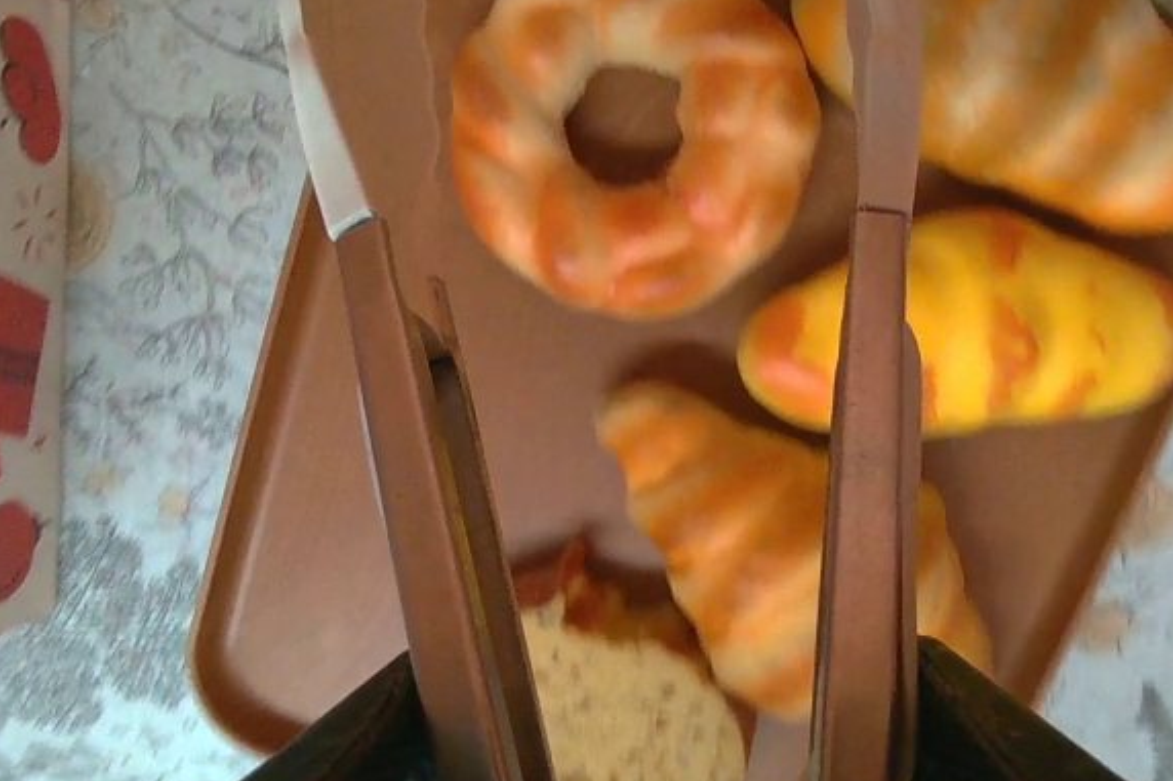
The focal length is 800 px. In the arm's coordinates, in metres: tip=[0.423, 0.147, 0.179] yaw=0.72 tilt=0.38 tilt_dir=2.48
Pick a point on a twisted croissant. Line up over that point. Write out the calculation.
Twisted croissant: pixel (724, 492)
Where the gripper would land: (698, 483)
Gap right in the image ~ 0.007 m
Gap up in the image ~ -0.002 m
Image right, in the arm's axes = (cos(yaw), sin(yaw)) = (cos(0.72), sin(0.72)) = (0.752, 0.659)
Image up, in the arm's axes = (-sin(yaw), cos(yaw)) = (-0.659, 0.752)
Move = gap right * image right + gap up * image up = 0.007 * (0.752, 0.659) + (-0.002) * (-0.659, 0.752) = (0.007, 0.003) m
Goal = tip + move = (0.423, 0.147) + (0.007, 0.003) = (0.430, 0.150) m
Distance to move = sqrt(0.007**2 + 0.003**2) = 0.008 m
Already lined up (within 0.02 m)? 0.008 < 0.02, so yes
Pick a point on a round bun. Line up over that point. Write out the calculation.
Round bun: pixel (646, 251)
Where the gripper would land: (698, 483)
Gap right in the image ~ -0.014 m
Gap up in the image ~ 0.064 m
Image right, in the arm's axes = (cos(yaw), sin(yaw)) = (cos(0.72), sin(0.72)) = (0.752, 0.659)
Image up, in the arm's axes = (-sin(yaw), cos(yaw)) = (-0.659, 0.752)
Move = gap right * image right + gap up * image up = -0.014 * (0.752, 0.659) + 0.064 * (-0.659, 0.752) = (-0.053, 0.039) m
Goal = tip + move = (0.423, 0.147) + (-0.053, 0.039) = (0.370, 0.186) m
Distance to move = sqrt((-0.053)**2 + 0.039**2) = 0.066 m
Already lined up (within 0.02 m)? 0.066 >= 0.02, so no
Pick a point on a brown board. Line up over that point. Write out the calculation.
Brown board: pixel (296, 626)
Where the gripper would land: (698, 483)
Gap right in the image ~ -0.141 m
Gap up in the image ~ -0.058 m
Image right, in the arm's axes = (cos(yaw), sin(yaw)) = (cos(0.72), sin(0.72)) = (0.752, 0.659)
Image up, in the arm's axes = (-sin(yaw), cos(yaw)) = (-0.659, 0.752)
Move = gap right * image right + gap up * image up = -0.141 * (0.752, 0.659) + (-0.058) * (-0.659, 0.752) = (-0.068, -0.137) m
Goal = tip + move = (0.423, 0.147) + (-0.068, -0.137) = (0.355, 0.010) m
Distance to move = sqrt((-0.068)**2 + (-0.137)**2) = 0.153 m
Already lined up (within 0.02 m)? 0.153 >= 0.02, so no
